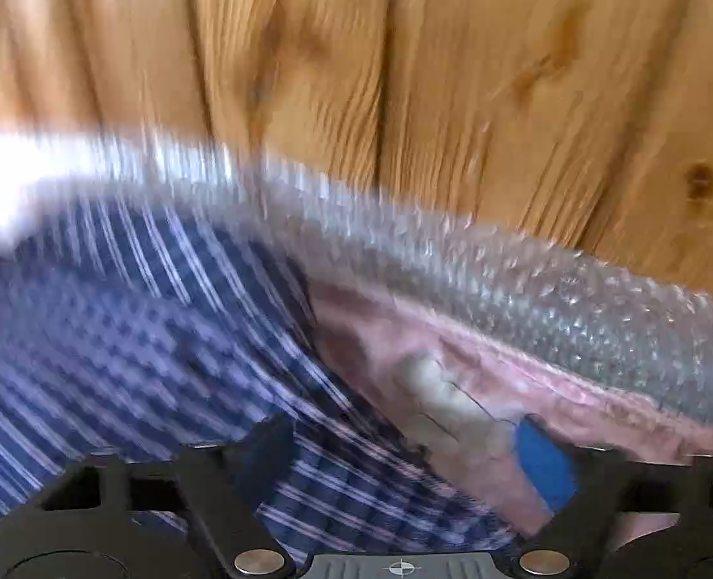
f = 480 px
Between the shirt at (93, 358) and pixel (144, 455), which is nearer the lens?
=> pixel (144, 455)
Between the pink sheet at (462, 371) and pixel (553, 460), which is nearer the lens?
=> pixel (553, 460)
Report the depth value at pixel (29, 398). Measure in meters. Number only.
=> 0.218
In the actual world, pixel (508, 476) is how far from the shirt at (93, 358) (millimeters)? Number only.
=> 219
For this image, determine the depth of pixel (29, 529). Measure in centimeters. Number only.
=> 5.8
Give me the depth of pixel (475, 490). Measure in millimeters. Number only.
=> 185
